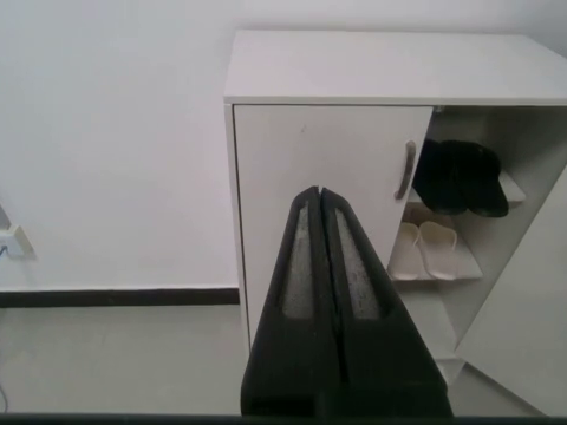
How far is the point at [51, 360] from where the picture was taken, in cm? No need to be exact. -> about 106 cm
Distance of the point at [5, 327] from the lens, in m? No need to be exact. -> about 1.12 m
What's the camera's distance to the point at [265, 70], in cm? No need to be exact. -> about 53 cm
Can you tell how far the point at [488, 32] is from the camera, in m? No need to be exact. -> about 0.72 m
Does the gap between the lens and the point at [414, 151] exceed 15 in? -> yes
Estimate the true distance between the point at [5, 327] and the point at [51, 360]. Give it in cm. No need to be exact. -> about 19 cm
